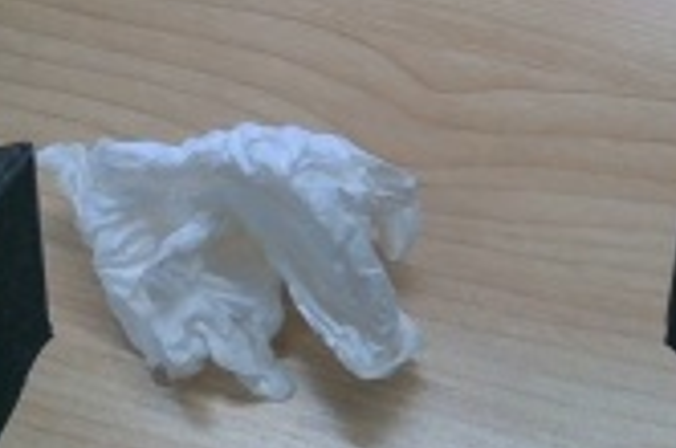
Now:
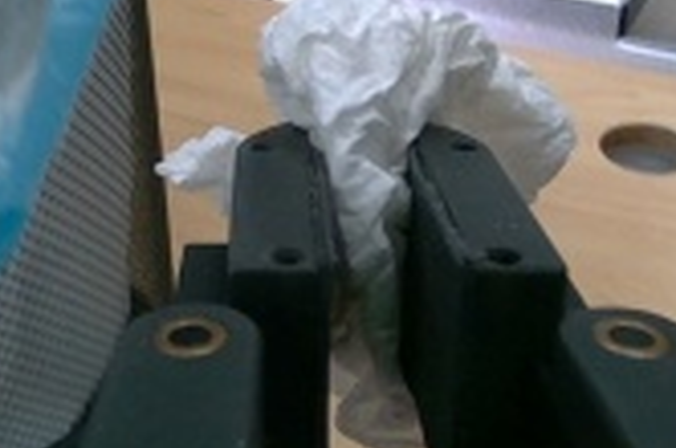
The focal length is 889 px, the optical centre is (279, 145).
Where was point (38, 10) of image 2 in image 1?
out of view
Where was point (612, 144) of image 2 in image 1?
out of view
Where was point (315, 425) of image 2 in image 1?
on the gripper
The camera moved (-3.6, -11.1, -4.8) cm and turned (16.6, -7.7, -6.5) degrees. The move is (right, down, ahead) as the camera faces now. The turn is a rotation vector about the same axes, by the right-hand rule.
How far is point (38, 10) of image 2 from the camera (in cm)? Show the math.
Match in image 1: out of view, so can't triangulate
Depth ~ 16.5 cm
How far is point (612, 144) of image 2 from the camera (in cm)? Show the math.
Match in image 1: out of view, so can't triangulate
Depth ~ 49.2 cm
